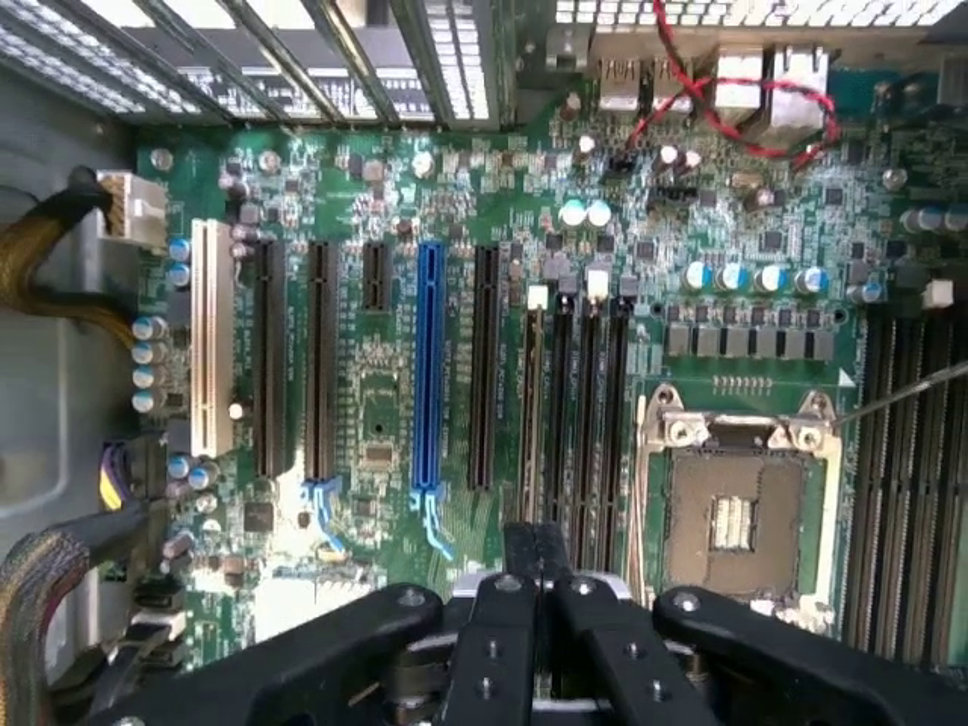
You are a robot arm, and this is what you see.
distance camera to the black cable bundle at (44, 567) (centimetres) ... 16
